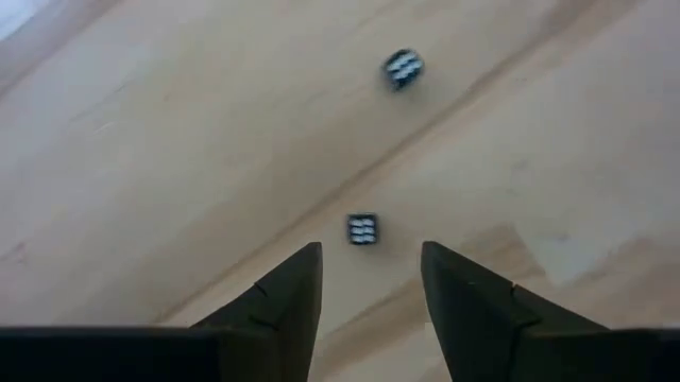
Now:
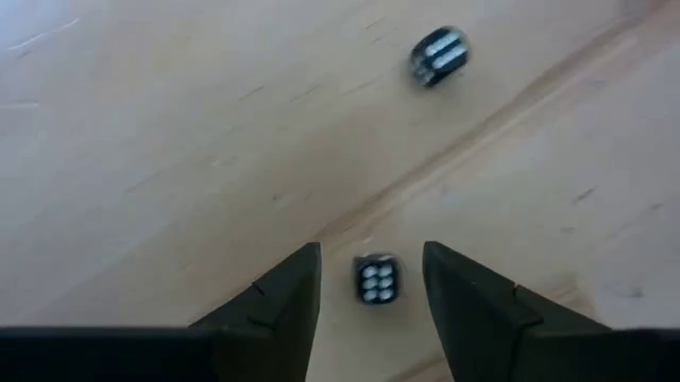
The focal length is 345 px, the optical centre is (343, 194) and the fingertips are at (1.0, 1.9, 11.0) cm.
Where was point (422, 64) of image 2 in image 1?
[389, 75]
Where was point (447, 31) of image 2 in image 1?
[406, 52]
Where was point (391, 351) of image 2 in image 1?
[375, 279]
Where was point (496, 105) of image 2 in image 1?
[448, 101]
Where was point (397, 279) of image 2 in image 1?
[377, 227]
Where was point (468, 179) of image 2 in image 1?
[430, 156]
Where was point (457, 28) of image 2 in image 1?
[413, 49]
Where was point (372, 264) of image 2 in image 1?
[358, 218]
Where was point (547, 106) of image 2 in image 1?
[487, 100]
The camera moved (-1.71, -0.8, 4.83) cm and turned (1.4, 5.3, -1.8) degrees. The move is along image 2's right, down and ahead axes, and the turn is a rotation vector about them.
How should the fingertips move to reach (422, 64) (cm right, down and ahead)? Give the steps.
Same point in image 1: (389, 75)
Lens distortion: small
Corrected for the turn = (389, 75) rotated by (-1.4, -5.3, 1.8) degrees = (360, 86)
Disparity in x = 360 − 422 = -62 px
Pixels from centre = 360 − 343 = 17 px
Depth = (focal length × move right − pixels from centre × move ahead) / disparity = (345 × (-1.71) − 17 × 4.83) / (-62) = (-589.95 − 82.11) / (-62) = -672.06 / (-62) = 10.8 cm
Right of the camera = (x − centre x) × depth / focal length = (422 − 343) × 10.8 / 345 = 2.5 cm
Down from the camera = (y − centre y) × depth / focal length = (64 − 194) × 10.8 / 345 = -4.1 cm
Offset = (right, down, depth) − fingertips = (2.5, -4.1, 10.8) − (1.0, 1.9, 11.0) = (1.5, -6.0, -0.2) cm
Between the fingers? no
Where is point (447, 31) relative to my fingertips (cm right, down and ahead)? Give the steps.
Same point in image 1: (406, 52)
Lens distortion: small
Corrected for the turn = (406, 52) rotated by (-1.4, -5.3, 1.8) degrees = (377, 65)
Disparity in x = 377 − 447 = -70 px
Pixels from centre = 377 − 343 = 34 px
Depth = (focal length × move right − pixels from centre × move ahead) / disparity = (345 × (-1.71) − 34 × 4.83) / (-70) = (-589.95 − 164.22) / (-70) = -754.17 / (-70) = 10.8 cm
Right of the camera = (x − centre x) × depth / focal length = (447 − 343) × 10.8 / 345 = 3.3 cm
Down from the camera = (y − centre y) × depth / focal length = (31 − 194) × 10.8 / 345 = -5.1 cm
Offset = (right, down, depth) − fingertips = (3.3, -5.1, 10.8) − (1.0, 1.9, 11.0) = (2.3, -7.0, -0.2) cm
Between the fingers? no
